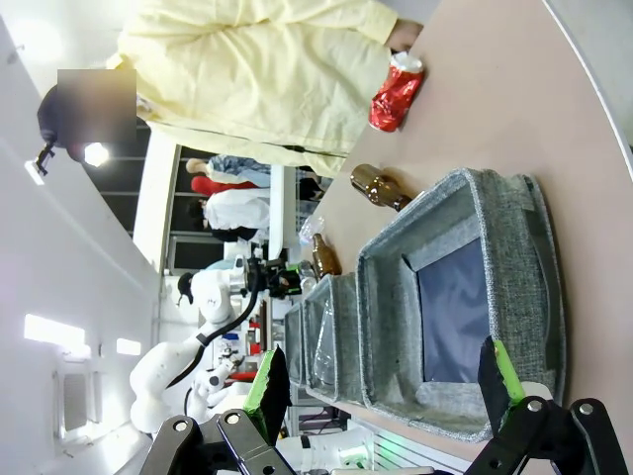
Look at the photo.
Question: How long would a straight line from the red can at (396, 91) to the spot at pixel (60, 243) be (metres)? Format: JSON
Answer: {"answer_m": 3.23}

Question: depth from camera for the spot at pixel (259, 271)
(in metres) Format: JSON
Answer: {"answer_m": 1.08}

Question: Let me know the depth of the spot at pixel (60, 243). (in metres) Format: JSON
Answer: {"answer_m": 2.69}

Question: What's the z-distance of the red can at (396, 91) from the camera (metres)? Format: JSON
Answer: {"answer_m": 0.48}

